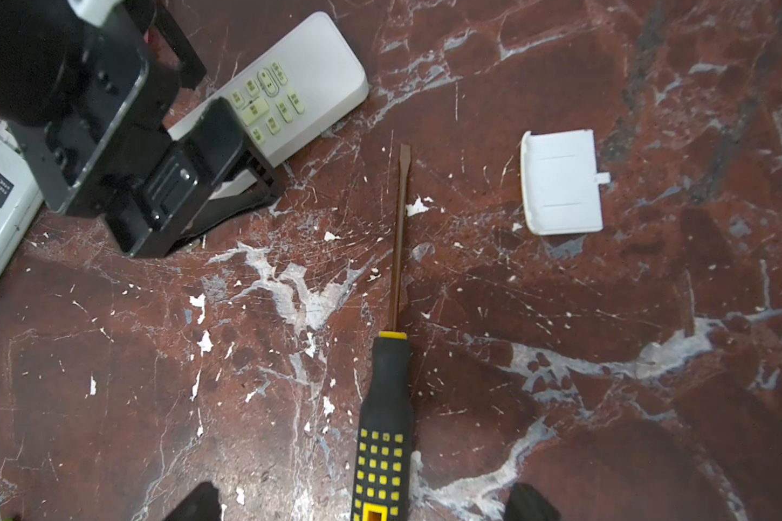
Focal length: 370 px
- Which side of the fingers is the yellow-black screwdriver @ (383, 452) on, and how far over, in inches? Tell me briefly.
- Looks like 0.5 inches right.
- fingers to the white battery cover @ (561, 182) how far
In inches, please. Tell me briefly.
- 6.6 inches.
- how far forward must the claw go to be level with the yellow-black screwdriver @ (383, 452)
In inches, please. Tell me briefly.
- About 2.1 inches, forward only.
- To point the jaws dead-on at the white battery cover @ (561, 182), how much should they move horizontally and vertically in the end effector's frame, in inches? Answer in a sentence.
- Shift 4.0 inches right and 2.0 inches up.
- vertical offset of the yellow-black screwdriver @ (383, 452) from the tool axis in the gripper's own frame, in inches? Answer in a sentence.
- It's 1.8 inches down in the gripper's frame.
